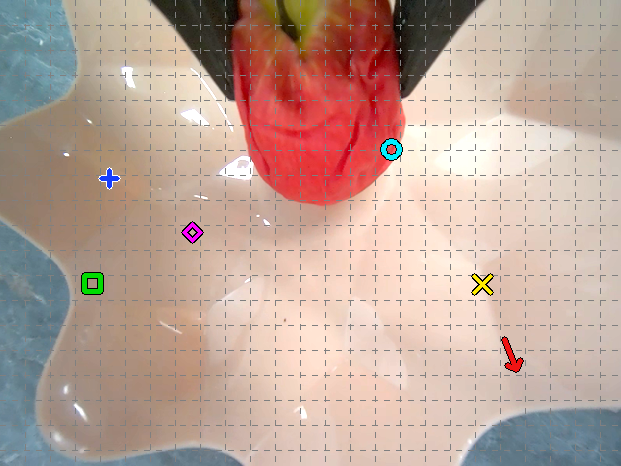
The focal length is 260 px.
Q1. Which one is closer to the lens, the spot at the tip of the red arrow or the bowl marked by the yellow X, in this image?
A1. The spot at the tip of the red arrow is closer.

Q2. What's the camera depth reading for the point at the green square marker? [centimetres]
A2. The depth is 11 cm.

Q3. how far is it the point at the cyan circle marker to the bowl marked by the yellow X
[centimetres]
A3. Somewhere around 6 cm.

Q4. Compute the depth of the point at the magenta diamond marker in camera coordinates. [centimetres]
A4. Approximately 14 cm.

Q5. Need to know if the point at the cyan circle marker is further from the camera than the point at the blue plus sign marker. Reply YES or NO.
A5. NO

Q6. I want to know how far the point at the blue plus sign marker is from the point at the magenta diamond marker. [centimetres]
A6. Around 4 cm, point to point.

